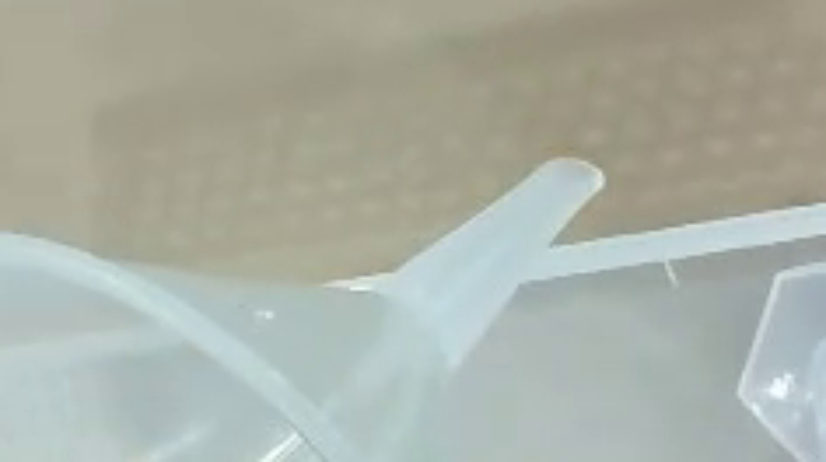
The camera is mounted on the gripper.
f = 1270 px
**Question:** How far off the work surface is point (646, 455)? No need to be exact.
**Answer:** around 0 centimeters

